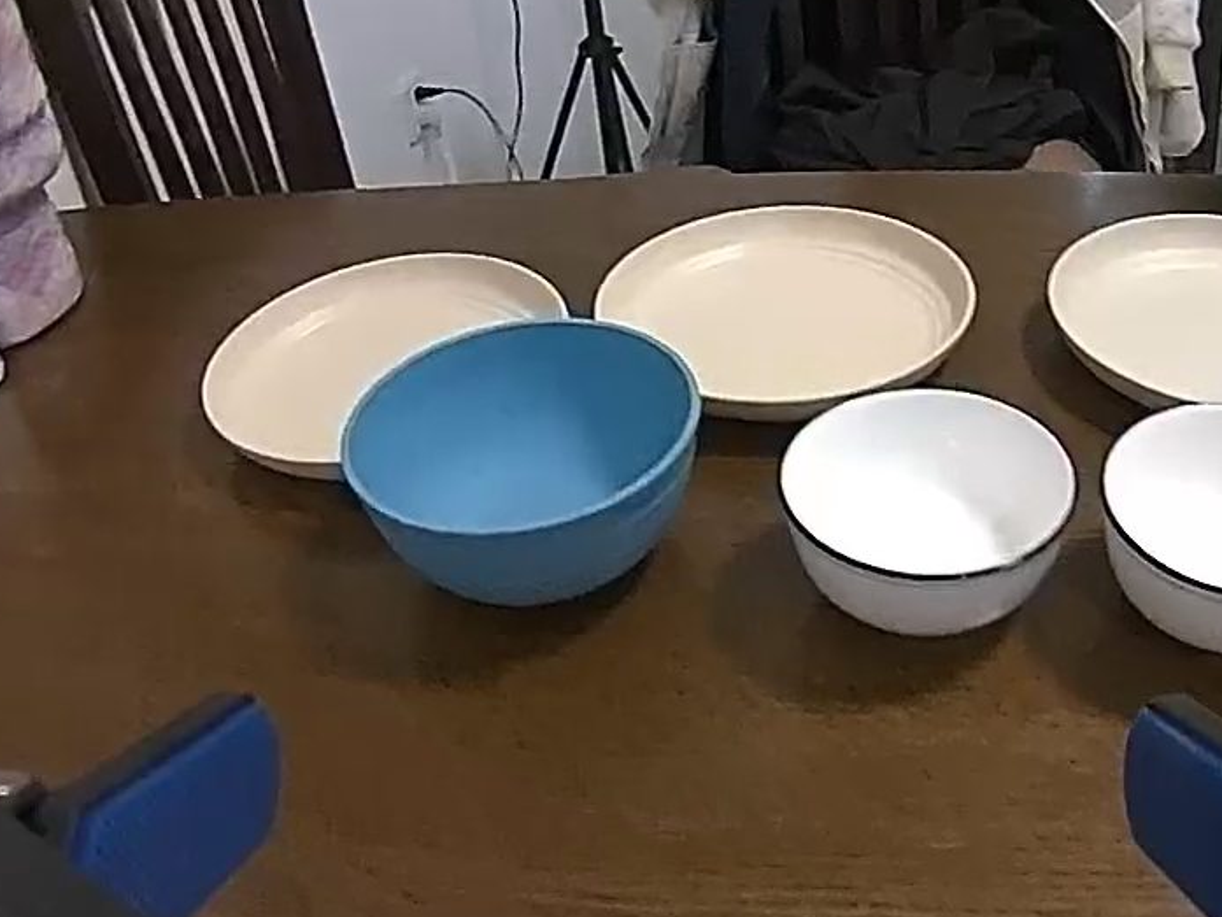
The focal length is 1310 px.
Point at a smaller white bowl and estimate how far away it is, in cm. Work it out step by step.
Position in the image: (923, 507)
Edges: (786, 511), (1070, 511)
Apparent size = 1070 − 786 = 284 px
True size ≈ 11.3 cm
Distance = focal length × true size / apparent size = 1310 × 11.3 / 284 = 52.1 cm
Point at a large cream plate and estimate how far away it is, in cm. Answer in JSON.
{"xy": [1175, 309], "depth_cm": 69.2}
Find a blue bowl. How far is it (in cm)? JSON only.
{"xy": [523, 460], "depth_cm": 60.2}
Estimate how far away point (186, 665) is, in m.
0.534
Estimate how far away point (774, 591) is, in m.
0.549
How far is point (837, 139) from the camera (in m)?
1.461
